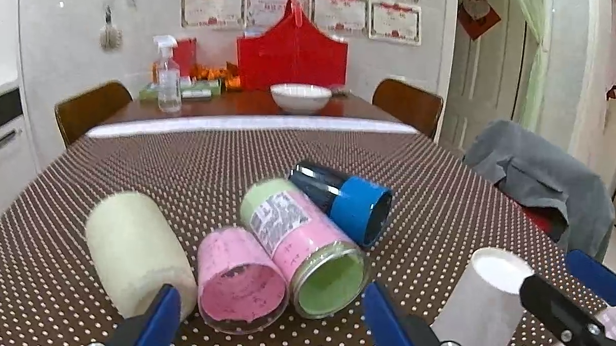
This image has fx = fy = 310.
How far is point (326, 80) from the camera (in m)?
1.134
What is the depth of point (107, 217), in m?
0.236
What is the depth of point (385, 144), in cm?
62.9
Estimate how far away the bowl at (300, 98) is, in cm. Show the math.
True size ~ 15.3 cm
Opposite edges: (273, 99), (330, 99)
Apparent size = 330 - 273 = 57 px
Distance from the camera = focal length * true size / apparent size = 310 * 15.3 / 57 = 83.2 cm
